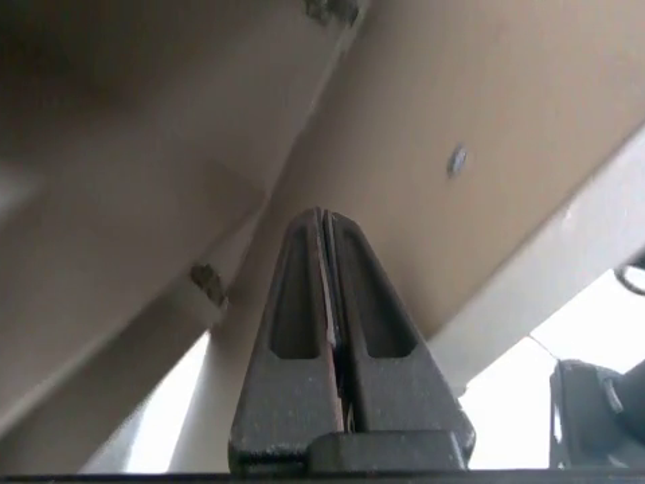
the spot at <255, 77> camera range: 43.5 cm
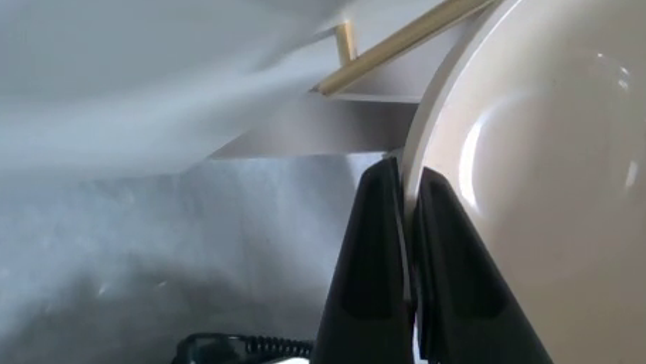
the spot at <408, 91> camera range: 48.6 cm
